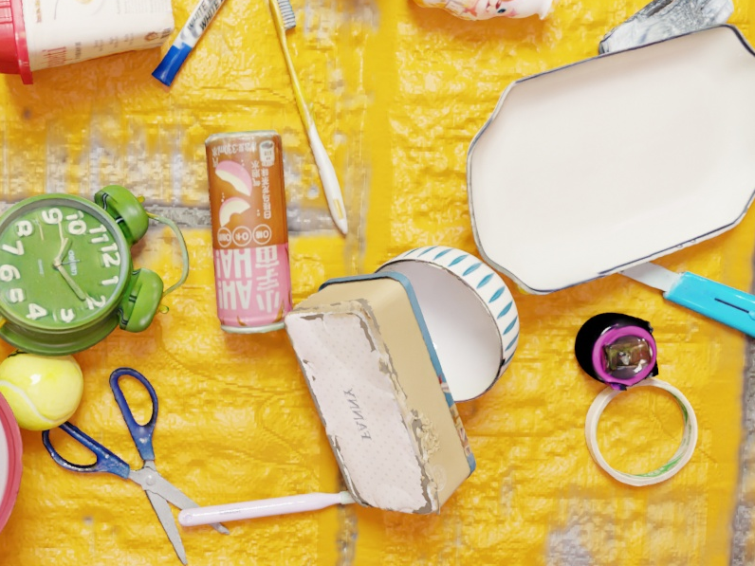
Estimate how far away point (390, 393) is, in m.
0.60
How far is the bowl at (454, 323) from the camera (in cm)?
64.4
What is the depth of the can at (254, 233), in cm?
65.1
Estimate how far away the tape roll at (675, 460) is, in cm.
69.2
